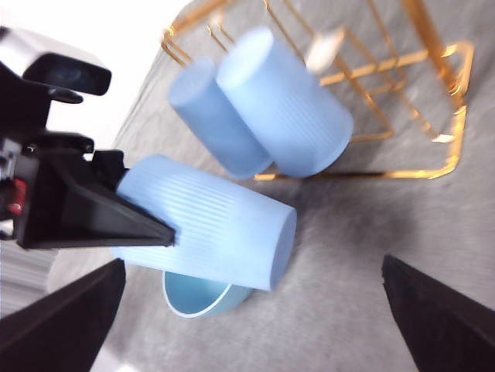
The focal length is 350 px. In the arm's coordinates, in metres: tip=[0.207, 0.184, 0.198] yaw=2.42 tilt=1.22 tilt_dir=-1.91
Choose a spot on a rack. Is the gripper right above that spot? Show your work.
Rack: at (457, 101)
Spot straight below the gripper: (452, 360)
Offset right in the picture: about 0.073 m
Offset up in the picture: about 0.176 m
Picture right, in the arm's axes = (cos(yaw), sin(yaw)) = (cos(2.42), sin(2.42)) = (-0.751, 0.661)
Picture up, in the arm's axes = (-sin(yaw), cos(yaw)) = (-0.661, -0.751)
Move = offset right * picture right + offset up * picture up = 0.073 * (-0.751, 0.661) + 0.176 * (-0.661, -0.751) = (-0.171, -0.084) m
Goal = tip + move = (0.207, 0.184) + (-0.171, -0.084) = (0.036, 0.100) m
Distance to move = sqrt((-0.171)^2 + (-0.084)^2) = 0.191 m
Lined up (within 0.02 m)? 0.191 >= 0.02, so no
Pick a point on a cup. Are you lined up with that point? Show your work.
Cup: at (209, 224)
Spot straight below the gripper: (452, 360)
Offset right in the picture: about -0.055 m
Offset up in the picture: about 0.052 m
Picture right, in the arm's axes = (cos(yaw), sin(yaw)) = (cos(2.42), sin(2.42)) = (-0.751, 0.661)
Picture up, in the arm's axes = (-sin(yaw), cos(yaw)) = (-0.661, -0.751)
Move = offset right * picture right + offset up * picture up = -0.055 * (-0.751, 0.661) + 0.052 * (-0.661, -0.751) = (0.007, -0.075) m
Goal = tip + move = (0.207, 0.184) + (0.007, -0.075) = (0.214, 0.109) m
Distance to move = sqrt(0.007^2 + (-0.075)^2) = 0.075 m
Lined up (within 0.02 m)? 0.075 >= 0.02, so no
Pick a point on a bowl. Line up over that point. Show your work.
Bowl: at (193, 298)
Spot straight below the gripper: (452, 360)
Offset right in the picture: about -0.217 m
Offset up in the picture: about 0.085 m
Picture right, in the arm's axes = (cos(yaw), sin(yaw)) = (cos(2.42), sin(2.42)) = (-0.751, 0.661)
Picture up, in the arm's axes = (-sin(yaw), cos(yaw)) = (-0.661, -0.751)
Move = offset right * picture right + offset up * picture up = -0.217 * (-0.751, 0.661) + 0.085 * (-0.661, -0.751) = (0.107, -0.207) m
Goal = tip + move = (0.207, 0.184) + (0.107, -0.207) = (0.314, -0.023) m
Distance to move = sqrt(0.107^2 + (-0.207)^2) = 0.233 m
Lined up already (within 0.02 m)? 0.233 >= 0.02, so no
